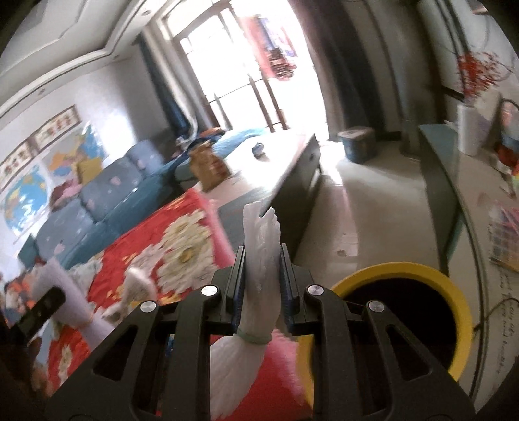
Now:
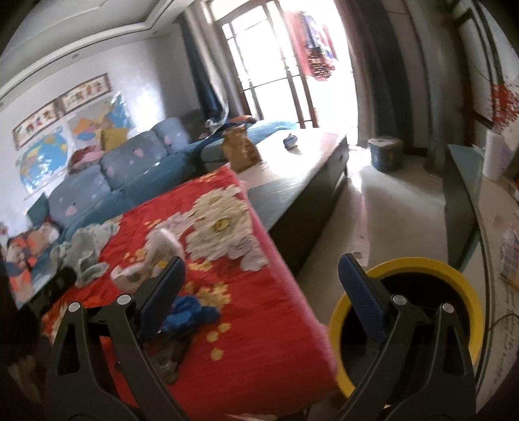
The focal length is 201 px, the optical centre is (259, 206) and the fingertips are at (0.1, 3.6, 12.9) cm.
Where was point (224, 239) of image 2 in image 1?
[189, 271]
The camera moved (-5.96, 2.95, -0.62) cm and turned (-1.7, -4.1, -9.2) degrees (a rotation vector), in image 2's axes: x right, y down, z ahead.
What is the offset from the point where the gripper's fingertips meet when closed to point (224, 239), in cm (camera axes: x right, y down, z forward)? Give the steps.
Same point in image 1: (189, 271)
Lens distortion: too large to triangulate
Depth ≈ 37.5 cm
Right of the camera ≈ -6.7 cm
Down from the camera ≈ 6.4 cm
From the fingertips = (right, down, depth) - fingertips = (-6.7, 6.4, 37.5) - (0.1, 3.6, 12.9) = (-6.8, 2.8, 24.6) cm
If I closed now, would that point be between the fingertips? no
